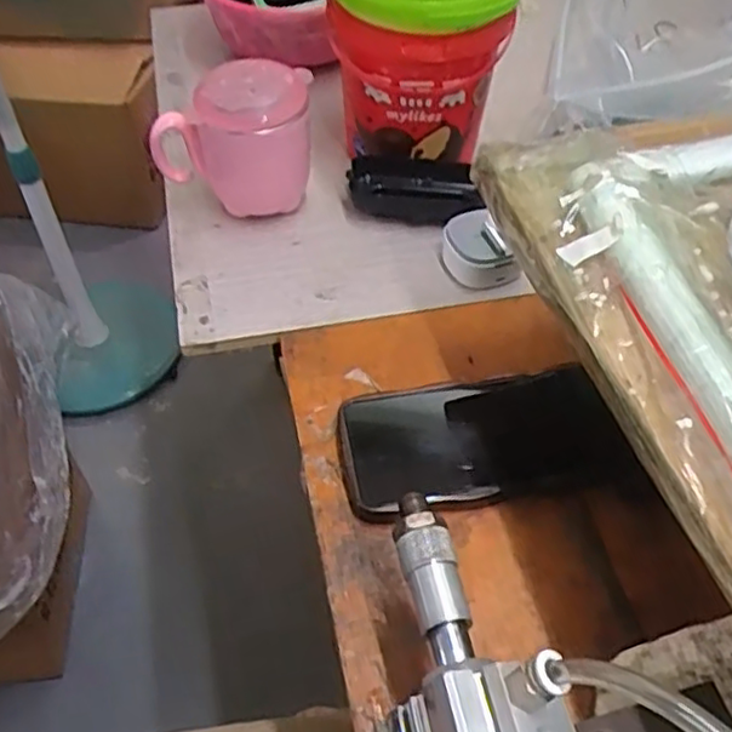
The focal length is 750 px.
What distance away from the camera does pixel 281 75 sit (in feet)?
1.735

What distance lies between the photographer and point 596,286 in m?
0.324

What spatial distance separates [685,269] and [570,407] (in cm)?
13.8

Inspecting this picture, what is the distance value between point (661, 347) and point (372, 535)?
18.2 cm

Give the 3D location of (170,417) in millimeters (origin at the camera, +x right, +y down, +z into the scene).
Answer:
(-348, 92, 1334)

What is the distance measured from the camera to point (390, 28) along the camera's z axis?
496mm

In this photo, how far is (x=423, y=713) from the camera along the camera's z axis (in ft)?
0.898

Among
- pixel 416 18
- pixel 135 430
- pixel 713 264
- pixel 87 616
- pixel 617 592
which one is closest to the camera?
pixel 713 264

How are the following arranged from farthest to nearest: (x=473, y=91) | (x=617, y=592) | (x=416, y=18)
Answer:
(x=473, y=91) → (x=416, y=18) → (x=617, y=592)

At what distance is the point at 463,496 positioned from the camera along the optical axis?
16.05 inches

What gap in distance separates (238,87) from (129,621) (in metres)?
0.881

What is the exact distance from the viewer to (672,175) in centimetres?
35.6

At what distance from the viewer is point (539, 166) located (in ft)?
1.229

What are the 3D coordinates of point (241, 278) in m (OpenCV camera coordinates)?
(-0.087, -0.062, 0.526)

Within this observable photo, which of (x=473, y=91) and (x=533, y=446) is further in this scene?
(x=473, y=91)

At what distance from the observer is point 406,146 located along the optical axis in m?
0.570

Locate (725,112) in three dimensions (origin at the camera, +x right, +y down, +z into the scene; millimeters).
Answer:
(210, -149, 439)

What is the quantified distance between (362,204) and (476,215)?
0.318ft

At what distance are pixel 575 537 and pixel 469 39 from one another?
0.329 m

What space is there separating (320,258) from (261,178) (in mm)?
69

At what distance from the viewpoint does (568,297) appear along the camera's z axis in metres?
0.330

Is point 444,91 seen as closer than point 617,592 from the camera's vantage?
No

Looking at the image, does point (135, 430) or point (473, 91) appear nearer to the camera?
point (473, 91)
